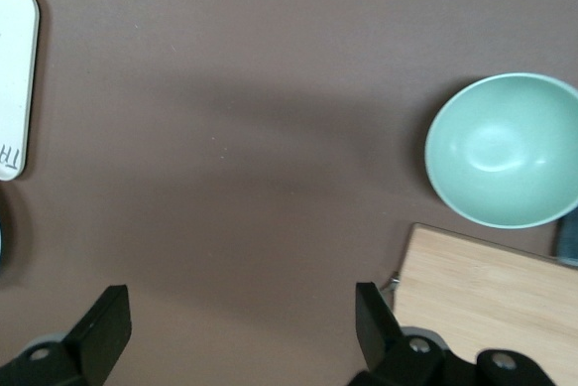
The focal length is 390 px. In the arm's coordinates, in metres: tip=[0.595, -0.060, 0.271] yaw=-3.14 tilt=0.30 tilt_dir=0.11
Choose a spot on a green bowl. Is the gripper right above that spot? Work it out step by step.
Green bowl: pixel (506, 142)
Going straight down, the gripper lands at: (330, 167)
Error right in the image ~ 0.168 m
Error up in the image ~ 0.034 m
Image right, in the arm's axes = (cos(yaw), sin(yaw)) = (cos(-3.14), sin(-3.14)) = (-1.000, -0.002)
Image up, in the arm's axes = (-sin(yaw), cos(yaw)) = (0.002, -1.000)
Move = error right * image right + error up * image up = 0.168 * (-1.000, -0.002) + 0.034 * (0.002, -1.000) = (-0.168, -0.034) m
Goal = tip + move = (0.595, -0.060) + (-0.168, -0.034) = (0.427, -0.094) m
Distance to move = sqrt((-0.168)**2 + (-0.034)**2) = 0.171 m
Lined up (within 0.02 m)? 0.171 >= 0.02, so no
